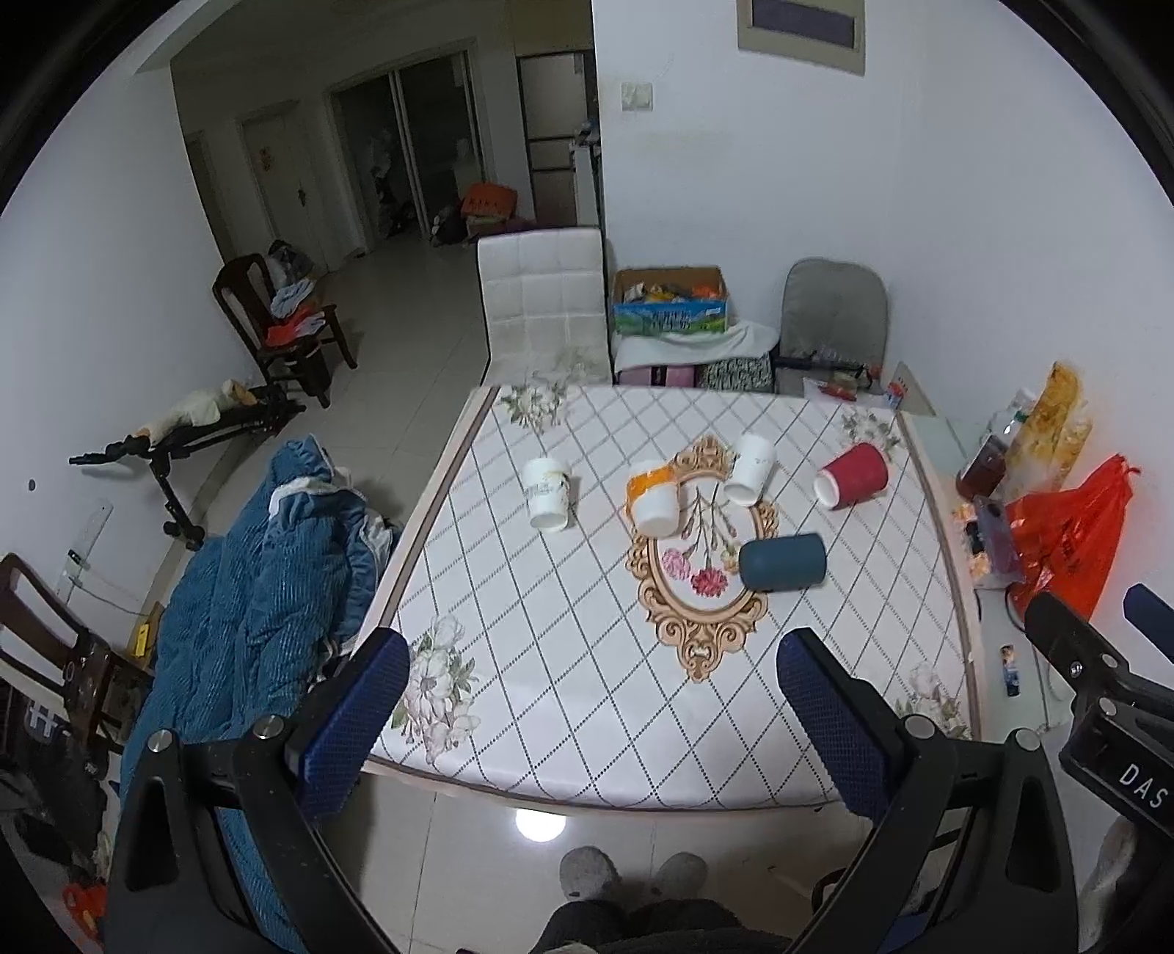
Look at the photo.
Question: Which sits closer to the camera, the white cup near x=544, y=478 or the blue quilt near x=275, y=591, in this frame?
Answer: The white cup

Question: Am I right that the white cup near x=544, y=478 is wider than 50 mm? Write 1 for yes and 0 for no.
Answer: 1

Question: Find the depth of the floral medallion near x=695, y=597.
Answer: 569 mm

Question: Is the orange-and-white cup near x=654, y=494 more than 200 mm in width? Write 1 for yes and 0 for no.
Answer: 0

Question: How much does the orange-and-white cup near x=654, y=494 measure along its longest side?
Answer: 108 mm

